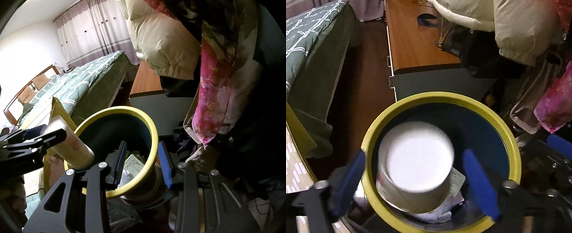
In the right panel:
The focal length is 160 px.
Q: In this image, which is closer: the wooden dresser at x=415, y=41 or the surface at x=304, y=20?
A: wooden dresser at x=415, y=41
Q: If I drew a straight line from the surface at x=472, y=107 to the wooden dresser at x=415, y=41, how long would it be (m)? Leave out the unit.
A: 0.52
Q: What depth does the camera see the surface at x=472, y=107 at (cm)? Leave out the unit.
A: 28
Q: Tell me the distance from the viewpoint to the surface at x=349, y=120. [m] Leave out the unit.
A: 1.11
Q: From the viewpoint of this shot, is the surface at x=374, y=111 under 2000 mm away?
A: Yes.
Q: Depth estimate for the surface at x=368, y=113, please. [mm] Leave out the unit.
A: 1171
